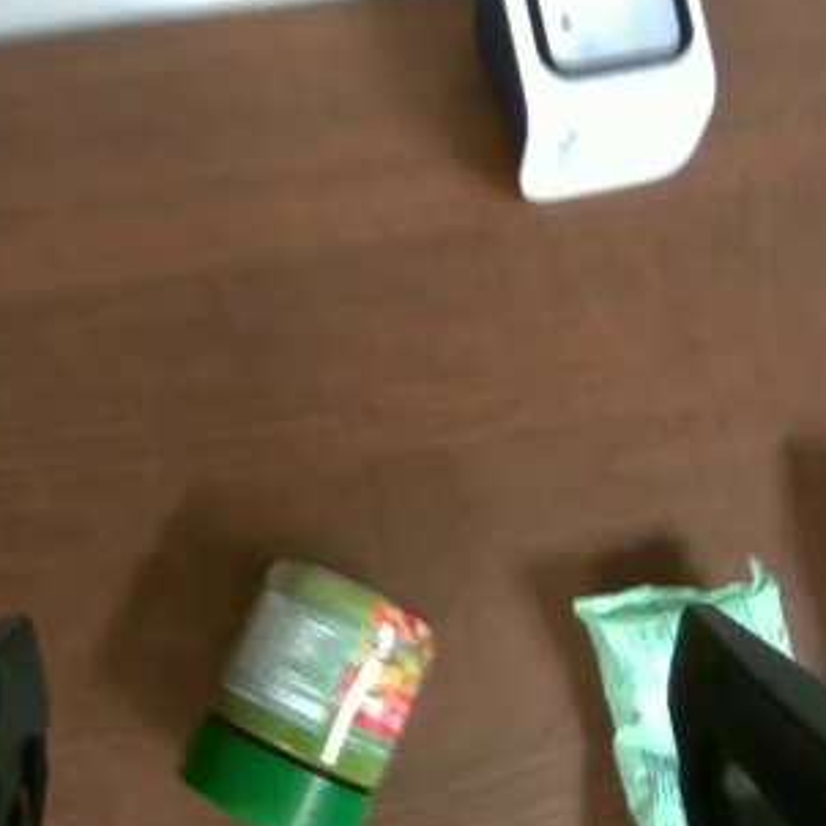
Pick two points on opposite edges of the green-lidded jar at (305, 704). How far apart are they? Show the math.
True size ≈ 6.2 cm
Edge pixels: (228, 669), (392, 744)
Apparent size = √((392 − 228)² + (744 − 669)²) = 180 px
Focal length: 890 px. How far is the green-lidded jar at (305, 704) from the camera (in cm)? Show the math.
Distance from the camera = focal length × true size / apparent size = 890 × 6.2 / 180 = 30.7 cm
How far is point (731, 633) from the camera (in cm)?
8.7
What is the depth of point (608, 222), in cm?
43.7
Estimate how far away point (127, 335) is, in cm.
40.6
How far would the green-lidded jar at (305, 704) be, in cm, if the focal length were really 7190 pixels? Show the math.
Distance from the camera = focal length × true size / apparent size = 7190 × 6.2 / 180 = 247.7 cm
